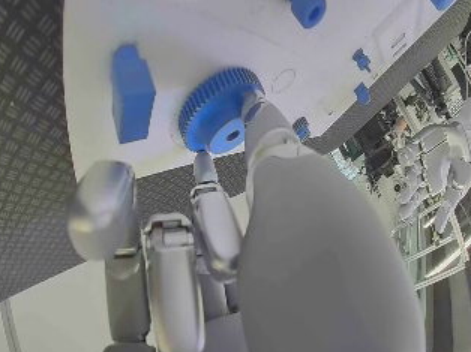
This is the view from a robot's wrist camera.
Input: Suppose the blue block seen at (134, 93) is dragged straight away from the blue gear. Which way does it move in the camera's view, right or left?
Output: left
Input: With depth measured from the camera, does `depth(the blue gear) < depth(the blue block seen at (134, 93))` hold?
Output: no
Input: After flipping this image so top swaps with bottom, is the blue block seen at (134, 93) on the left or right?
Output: left
